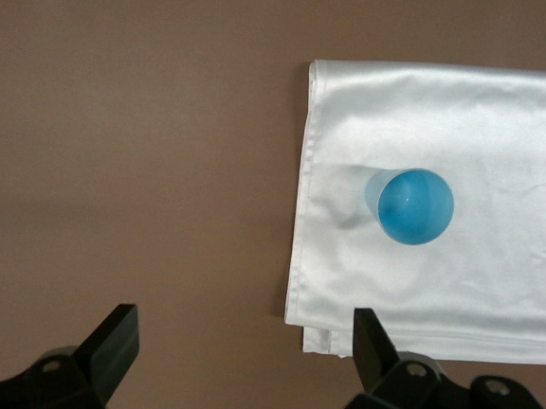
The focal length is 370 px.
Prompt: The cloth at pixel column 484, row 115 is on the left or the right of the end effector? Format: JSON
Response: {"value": "right"}

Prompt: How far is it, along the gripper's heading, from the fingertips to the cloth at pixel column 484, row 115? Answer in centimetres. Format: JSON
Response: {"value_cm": 27}

